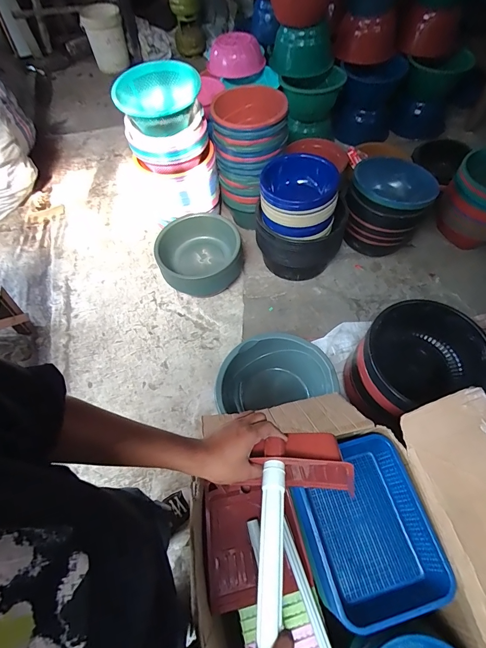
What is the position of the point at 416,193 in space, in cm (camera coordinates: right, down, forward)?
(79.4, -59.8, 154.7)

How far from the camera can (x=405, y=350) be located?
1203mm

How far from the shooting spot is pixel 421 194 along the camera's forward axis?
152.9 centimetres

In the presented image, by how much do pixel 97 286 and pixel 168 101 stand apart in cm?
89.6

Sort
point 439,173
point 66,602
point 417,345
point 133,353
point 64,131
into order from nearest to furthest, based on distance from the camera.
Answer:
point 66,602 → point 417,345 → point 133,353 → point 439,173 → point 64,131

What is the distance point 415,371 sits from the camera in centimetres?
118.0

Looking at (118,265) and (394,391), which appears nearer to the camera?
(394,391)

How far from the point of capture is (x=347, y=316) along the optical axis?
1.54 meters

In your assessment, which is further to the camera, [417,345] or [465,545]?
[417,345]

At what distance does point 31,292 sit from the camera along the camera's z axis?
5.286 ft

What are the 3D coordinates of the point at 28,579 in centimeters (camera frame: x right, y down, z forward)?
(-16.0, 19.0, 25.1)

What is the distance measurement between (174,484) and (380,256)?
141.8 centimetres

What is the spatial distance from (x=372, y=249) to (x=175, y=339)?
3.469ft

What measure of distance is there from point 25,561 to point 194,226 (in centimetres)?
150.4

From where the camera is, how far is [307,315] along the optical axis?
5.102 ft

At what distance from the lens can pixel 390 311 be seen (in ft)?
3.69

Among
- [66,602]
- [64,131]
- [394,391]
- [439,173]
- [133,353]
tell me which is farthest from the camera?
[64,131]

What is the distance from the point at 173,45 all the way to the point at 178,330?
2.03 metres

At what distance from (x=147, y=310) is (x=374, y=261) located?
1.14 m

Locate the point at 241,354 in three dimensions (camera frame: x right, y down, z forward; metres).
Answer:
(-0.006, 0.105, 1.180)

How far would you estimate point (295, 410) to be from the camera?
1005mm

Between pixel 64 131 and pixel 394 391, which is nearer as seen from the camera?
pixel 394 391

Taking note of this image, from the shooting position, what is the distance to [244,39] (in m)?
1.70
